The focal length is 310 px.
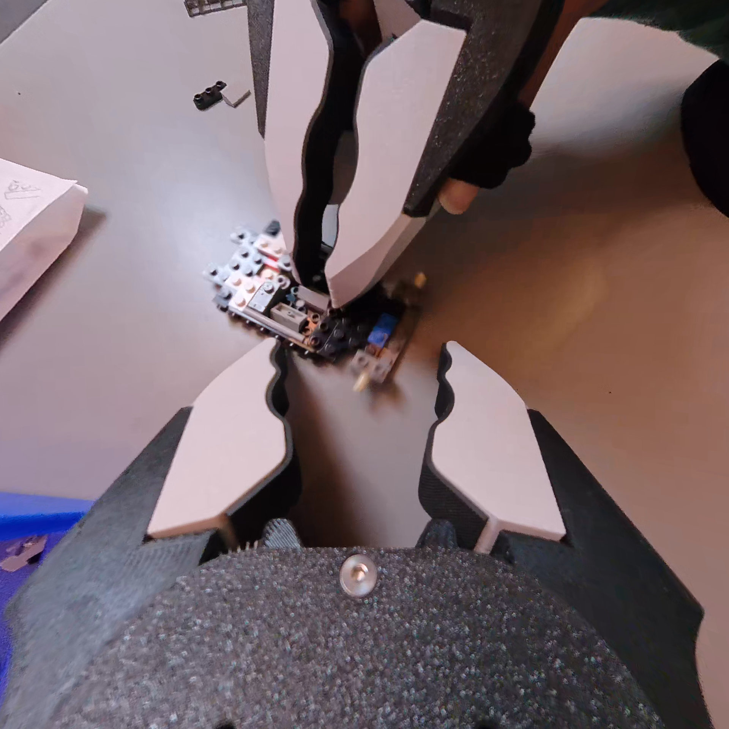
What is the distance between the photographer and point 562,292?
0.506 feet

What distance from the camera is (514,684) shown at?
0.039 meters

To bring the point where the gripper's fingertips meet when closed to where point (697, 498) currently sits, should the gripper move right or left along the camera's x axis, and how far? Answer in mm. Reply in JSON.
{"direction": "right", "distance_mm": 140}

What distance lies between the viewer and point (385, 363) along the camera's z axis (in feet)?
0.458

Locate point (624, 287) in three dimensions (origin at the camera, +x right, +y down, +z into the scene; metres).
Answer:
(0.131, -0.039, 0.155)

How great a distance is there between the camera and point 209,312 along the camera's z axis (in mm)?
153

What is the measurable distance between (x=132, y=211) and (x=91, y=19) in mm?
176

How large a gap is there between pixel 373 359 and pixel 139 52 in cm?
26.7

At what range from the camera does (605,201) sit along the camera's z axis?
6.65 inches

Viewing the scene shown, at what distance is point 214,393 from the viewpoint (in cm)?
9.2

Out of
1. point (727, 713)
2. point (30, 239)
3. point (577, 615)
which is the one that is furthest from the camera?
point (30, 239)

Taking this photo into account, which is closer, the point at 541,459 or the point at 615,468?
the point at 541,459

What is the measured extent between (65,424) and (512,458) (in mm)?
182

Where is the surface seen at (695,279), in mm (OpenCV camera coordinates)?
(168, -43, 155)

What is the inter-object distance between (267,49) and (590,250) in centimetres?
16.8

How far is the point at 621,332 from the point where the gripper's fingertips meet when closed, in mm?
126

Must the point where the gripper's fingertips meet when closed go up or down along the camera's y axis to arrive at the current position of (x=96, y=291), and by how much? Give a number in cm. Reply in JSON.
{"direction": "up", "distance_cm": 2.8}

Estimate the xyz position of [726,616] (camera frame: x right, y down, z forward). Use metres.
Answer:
(0.137, 0.095, 0.116)

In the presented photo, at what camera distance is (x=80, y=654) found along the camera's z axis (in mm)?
43

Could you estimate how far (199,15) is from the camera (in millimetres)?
215

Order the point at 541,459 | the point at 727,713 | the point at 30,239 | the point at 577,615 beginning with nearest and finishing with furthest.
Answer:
the point at 577,615 < the point at 541,459 < the point at 727,713 < the point at 30,239

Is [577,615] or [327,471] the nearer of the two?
[577,615]

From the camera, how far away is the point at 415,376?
0.144 metres

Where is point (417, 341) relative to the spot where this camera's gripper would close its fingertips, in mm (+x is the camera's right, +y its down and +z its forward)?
(27, -2, 5)

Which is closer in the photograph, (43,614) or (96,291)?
(43,614)

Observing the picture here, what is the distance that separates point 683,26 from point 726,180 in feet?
0.260

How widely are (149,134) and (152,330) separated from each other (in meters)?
0.130
